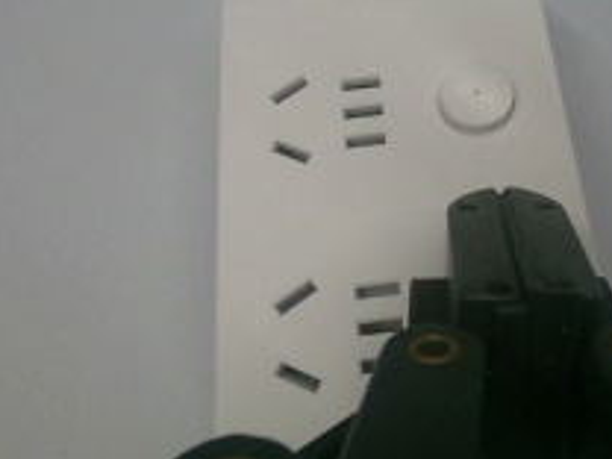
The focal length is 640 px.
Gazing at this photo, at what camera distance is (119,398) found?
0.146 meters

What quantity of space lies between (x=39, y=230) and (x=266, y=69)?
0.071m

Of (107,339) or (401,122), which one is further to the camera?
(107,339)

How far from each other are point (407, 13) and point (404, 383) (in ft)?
0.284

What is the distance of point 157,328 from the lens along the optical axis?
0.491 ft

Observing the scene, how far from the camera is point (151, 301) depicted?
0.152 m

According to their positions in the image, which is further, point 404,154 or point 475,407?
point 404,154

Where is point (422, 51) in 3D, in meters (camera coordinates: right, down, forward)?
(0.023, -0.035, 0.123)

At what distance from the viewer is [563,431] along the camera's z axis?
0.070m

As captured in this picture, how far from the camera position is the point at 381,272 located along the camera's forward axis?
0.362ft

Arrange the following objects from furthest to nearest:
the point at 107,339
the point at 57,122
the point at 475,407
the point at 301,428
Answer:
the point at 57,122 > the point at 107,339 > the point at 301,428 > the point at 475,407

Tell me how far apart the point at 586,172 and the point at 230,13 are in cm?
8.6

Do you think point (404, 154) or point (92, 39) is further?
point (92, 39)

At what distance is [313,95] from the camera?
125mm

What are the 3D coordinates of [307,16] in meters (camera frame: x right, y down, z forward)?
(0.001, -0.044, 0.132)

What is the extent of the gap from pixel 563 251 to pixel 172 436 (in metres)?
0.096

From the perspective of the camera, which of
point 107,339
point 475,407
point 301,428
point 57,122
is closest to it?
point 475,407

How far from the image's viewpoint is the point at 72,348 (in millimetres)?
152

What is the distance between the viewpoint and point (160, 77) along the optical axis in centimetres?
17.3

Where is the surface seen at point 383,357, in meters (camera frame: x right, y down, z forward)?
(0.009, 0.014, 0.070)

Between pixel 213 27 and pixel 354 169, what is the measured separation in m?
0.078

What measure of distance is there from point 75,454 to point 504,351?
0.106 metres

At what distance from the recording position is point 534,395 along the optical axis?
70 mm
